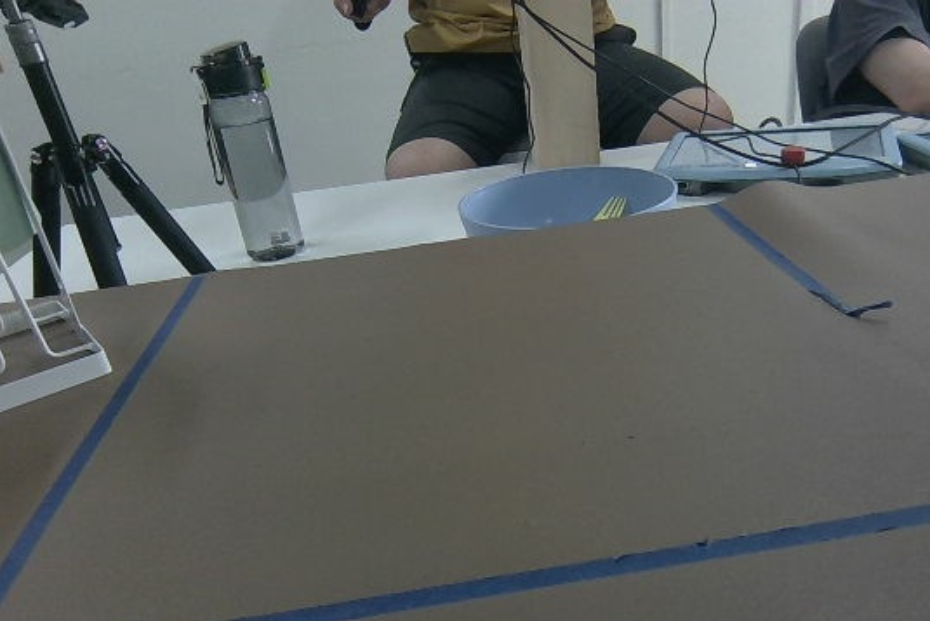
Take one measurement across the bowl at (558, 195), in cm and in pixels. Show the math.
Physical span ≈ 19.6 cm
Edge pixels: (459, 210), (672, 182)
Span in the image = √((672 − 459)² + (210 − 182)²) = 215 px
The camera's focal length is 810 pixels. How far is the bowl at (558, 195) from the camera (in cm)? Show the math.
Distance from the camera = focal length × physical span / span in the image = 810 × 19.6 / 215 = 73.8 cm
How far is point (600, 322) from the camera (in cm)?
47.1
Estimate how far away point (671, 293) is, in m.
0.498
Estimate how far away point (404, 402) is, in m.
0.412
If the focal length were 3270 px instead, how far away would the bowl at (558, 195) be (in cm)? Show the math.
Distance from the camera = focal length × physical span / span in the image = 3270 × 19.6 / 215 = 298.1 cm
